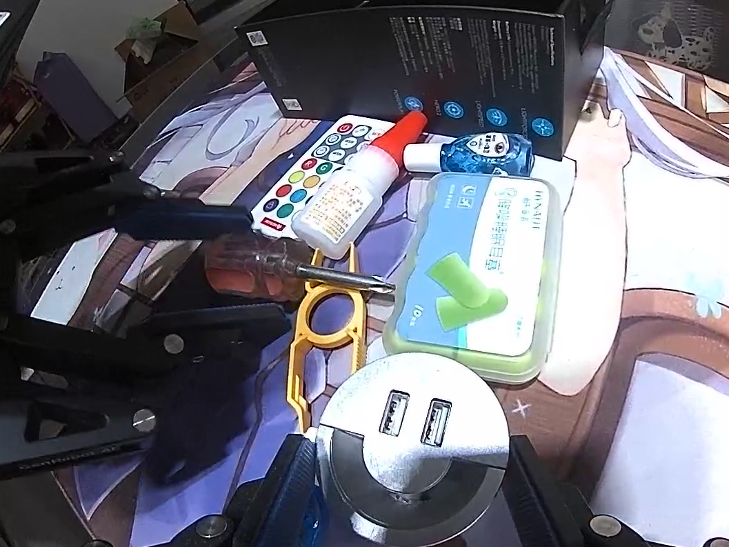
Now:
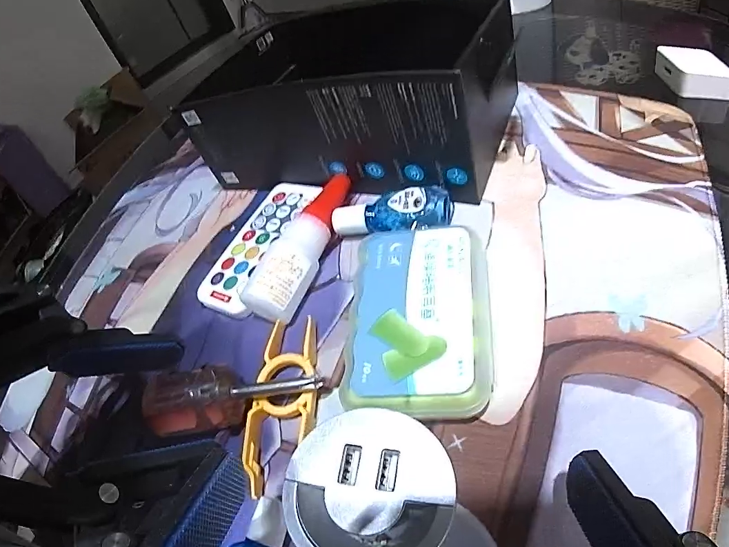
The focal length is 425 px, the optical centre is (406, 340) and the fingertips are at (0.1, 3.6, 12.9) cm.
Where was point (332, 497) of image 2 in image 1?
[371, 447]
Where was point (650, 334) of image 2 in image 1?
[725, 323]
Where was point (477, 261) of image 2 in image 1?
[553, 218]
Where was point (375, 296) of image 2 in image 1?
[438, 236]
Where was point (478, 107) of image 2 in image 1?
[572, 59]
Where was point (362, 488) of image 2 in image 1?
[405, 440]
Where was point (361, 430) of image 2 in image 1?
[411, 376]
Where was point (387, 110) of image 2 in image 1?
[477, 47]
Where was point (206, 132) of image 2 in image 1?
[272, 54]
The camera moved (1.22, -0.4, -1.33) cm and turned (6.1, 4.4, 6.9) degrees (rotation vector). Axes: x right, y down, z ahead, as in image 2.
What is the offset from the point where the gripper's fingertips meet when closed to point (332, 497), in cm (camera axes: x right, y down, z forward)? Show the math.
In image 1: (371, 447)
Lens distortion: too large to triangulate
Depth ≈ 12.7 cm
Right of the camera ≈ -2.4 cm
Down from the camera ≈ 5.0 cm
Offset = (right, down, depth) - fingertips = (-2.4, 5.0, 12.7) - (0.1, 3.6, 12.9) = (-2.5, 1.4, -0.2) cm
Would closing now pinch that exact spot? maybe
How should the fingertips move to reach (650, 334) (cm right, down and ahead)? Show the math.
In image 1: (725, 323)
Lens distortion: too large to triangulate
Depth ≈ 14.8 cm
Right of the camera ≈ 9.6 cm
Down from the camera ≈ -0.2 cm
Offset = (right, down, depth) - fingertips = (9.6, -0.2, 14.8) - (0.1, 3.6, 12.9) = (9.5, -3.8, 1.9) cm
Would closing now pinch that exact spot? no
